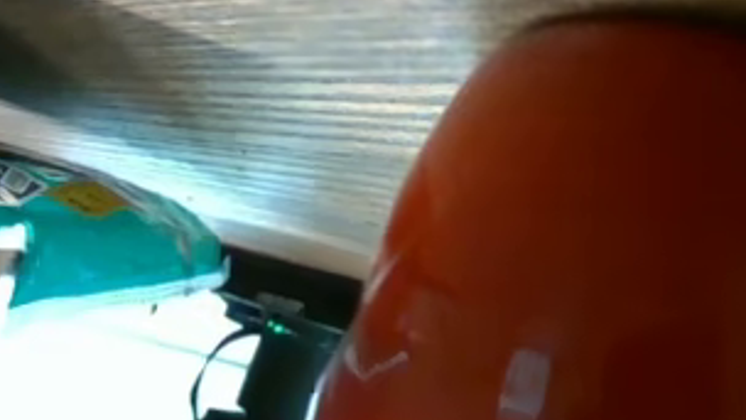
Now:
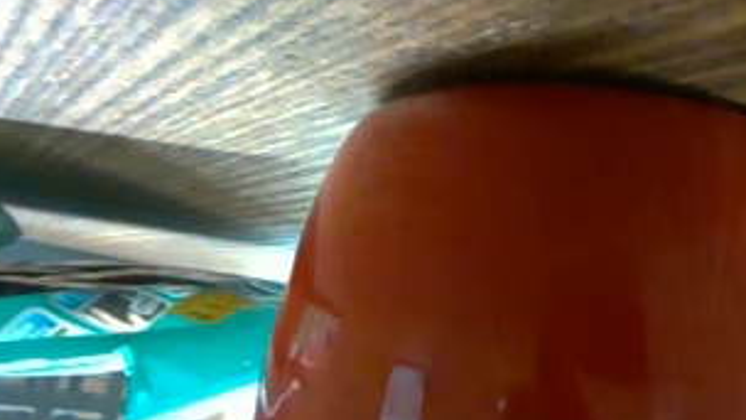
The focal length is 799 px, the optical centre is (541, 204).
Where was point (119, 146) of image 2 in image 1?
[62, 1]
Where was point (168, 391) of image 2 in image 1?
[54, 279]
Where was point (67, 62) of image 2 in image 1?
out of view
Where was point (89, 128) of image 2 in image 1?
out of view
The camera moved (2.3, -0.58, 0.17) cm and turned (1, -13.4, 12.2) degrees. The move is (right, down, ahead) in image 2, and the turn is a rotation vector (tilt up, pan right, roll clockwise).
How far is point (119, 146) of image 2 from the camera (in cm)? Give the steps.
In image 1: (62, 1)
Lens distortion: small
Corrected for the turn = (62, 1) rotated by (-1, 13.4, -12.2) degrees = (262, 112)
Shift in x = 262 - 119 = 143 px
Pixels from centre = 262 - 541 = -279 px
Depth = (focal length * move right - pixels from centre * move ahead) / shift = (799 * 2.3 - (-279) * 0.17) / 143 = (1837.7 - (-47.43)) / 143 = 1885.13 / 143 = 13.2 cm
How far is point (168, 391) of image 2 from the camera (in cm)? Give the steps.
In image 1: (54, 279)
Lens distortion: small
Corrected for the turn = (54, 279) rotated by (-1, 13.4, -12.2) degrees = (304, 358)
Shift in x = 304 - 168 = 136 px
Pixels from centre = 304 - 541 = -237 px
Depth = (focal length * move right - pixels from centre * move ahead) / shift = (799 * 2.3 - (-237) * 0.17) / 136 = (1837.7 - (-40.29)) / 136 = 1877.99 / 136 = 13.8 cm
